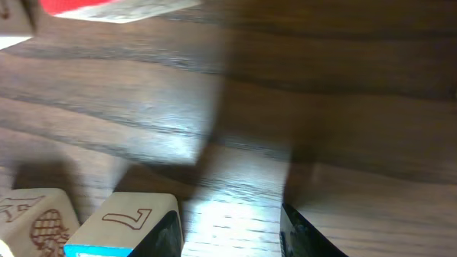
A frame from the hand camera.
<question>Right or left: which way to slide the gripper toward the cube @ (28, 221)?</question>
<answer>Left.</answer>
